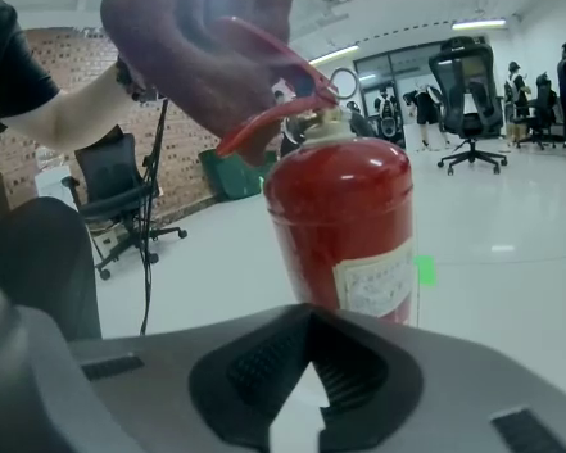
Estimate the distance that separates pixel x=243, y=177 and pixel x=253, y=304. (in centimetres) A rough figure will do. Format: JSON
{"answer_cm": 205}
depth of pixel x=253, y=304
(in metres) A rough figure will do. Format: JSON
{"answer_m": 0.61}
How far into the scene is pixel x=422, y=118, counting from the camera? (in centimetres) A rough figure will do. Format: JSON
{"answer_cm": 270}
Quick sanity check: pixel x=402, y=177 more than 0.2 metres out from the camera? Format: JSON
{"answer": false}
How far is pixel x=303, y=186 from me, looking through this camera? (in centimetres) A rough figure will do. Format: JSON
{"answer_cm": 12}
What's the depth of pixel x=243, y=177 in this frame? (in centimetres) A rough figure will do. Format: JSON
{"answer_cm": 242}
